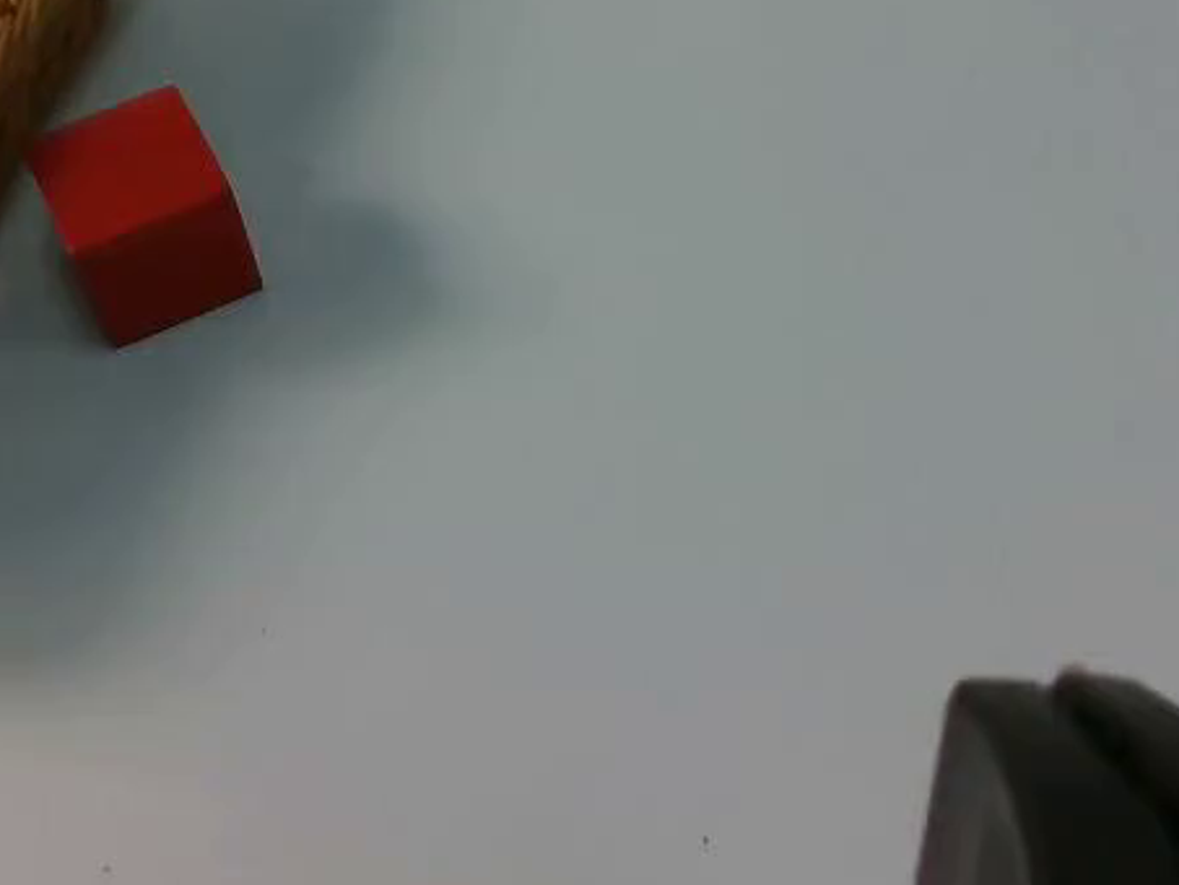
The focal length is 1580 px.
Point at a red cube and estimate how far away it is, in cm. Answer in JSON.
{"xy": [141, 198], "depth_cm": 44.9}
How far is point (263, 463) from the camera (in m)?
0.453
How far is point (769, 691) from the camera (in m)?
0.400
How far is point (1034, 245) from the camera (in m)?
0.471
